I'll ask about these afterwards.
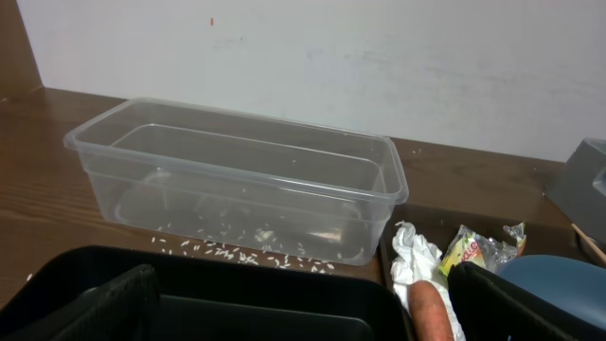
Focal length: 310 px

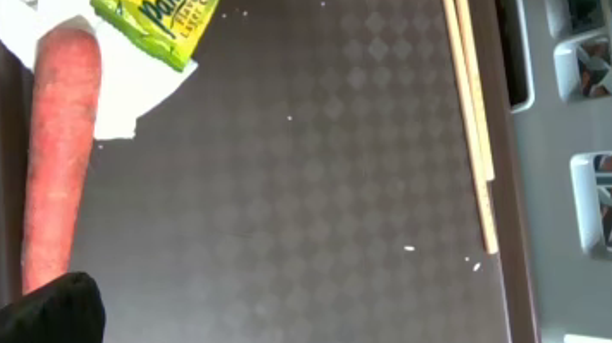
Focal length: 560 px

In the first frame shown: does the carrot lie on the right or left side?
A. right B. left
A.

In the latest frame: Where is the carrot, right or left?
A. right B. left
B.

